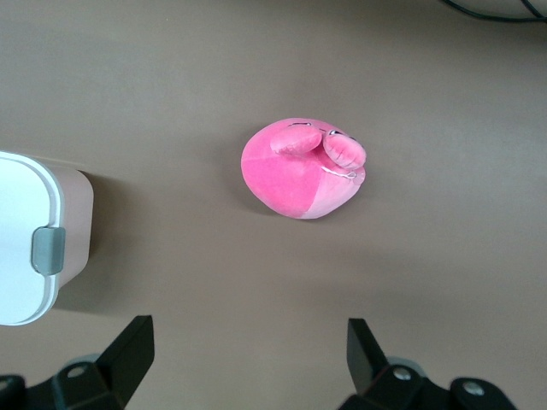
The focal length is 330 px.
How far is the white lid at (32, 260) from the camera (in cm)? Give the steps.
Real span ≈ 22.2 cm
Endpoints: (32, 160), (32, 320)
Apparent span = 320 - 160 = 160 px
Distance = focal length * real span / apparent span = 330 * 22.2 / 160 = 45.8 cm
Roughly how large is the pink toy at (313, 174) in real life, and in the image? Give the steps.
Real span ≈ 16.9 cm
Endpoints: (254, 135), (349, 198)
Apparent span = sqrt((349 - 254)^2 + (198 - 135)^2) = 114 px
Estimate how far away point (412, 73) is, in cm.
55.5
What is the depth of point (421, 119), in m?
0.565
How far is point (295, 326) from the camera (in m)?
0.613
